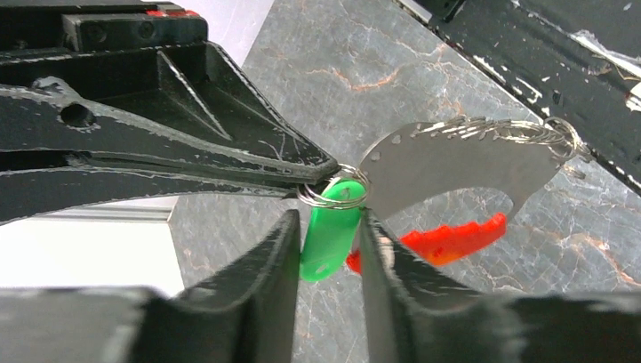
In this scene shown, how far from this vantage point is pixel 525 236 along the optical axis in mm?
327

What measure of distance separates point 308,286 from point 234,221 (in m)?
0.235

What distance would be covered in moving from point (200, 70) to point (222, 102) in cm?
2.2

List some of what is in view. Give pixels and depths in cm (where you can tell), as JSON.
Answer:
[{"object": "red tag", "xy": [452, 242], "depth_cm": 19.8}, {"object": "keyring", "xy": [329, 194]}, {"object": "green key", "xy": [332, 242], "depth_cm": 14.1}]

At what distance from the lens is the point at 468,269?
1.196 ft

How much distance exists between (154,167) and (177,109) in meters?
0.027

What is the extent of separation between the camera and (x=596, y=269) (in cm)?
28.6

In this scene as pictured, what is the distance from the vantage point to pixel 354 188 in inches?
5.28

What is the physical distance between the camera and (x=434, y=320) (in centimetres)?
4.2

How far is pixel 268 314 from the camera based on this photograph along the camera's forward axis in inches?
2.84

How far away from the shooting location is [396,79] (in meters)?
0.451

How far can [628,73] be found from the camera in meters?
0.279

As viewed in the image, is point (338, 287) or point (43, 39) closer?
point (43, 39)

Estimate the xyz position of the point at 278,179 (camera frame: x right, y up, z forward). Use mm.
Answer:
(-14, 1, 131)

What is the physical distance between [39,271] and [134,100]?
0.786 meters

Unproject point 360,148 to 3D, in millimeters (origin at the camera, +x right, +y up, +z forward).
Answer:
(51, 42, 486)

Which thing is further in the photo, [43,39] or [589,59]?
[589,59]

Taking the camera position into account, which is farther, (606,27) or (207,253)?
(207,253)
